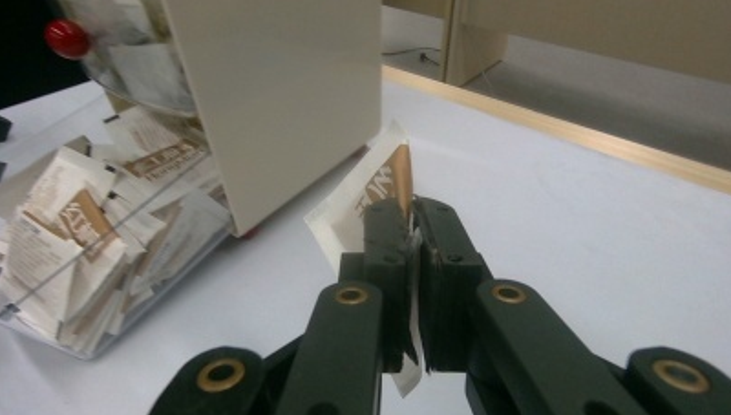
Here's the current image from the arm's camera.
farther target (pixel (496, 218), pixel (603, 125))	pixel (603, 125)
box in frame	Y
pixel (278, 10)-pixel (494, 108) closer to camera	pixel (278, 10)
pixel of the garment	garment not found
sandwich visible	N
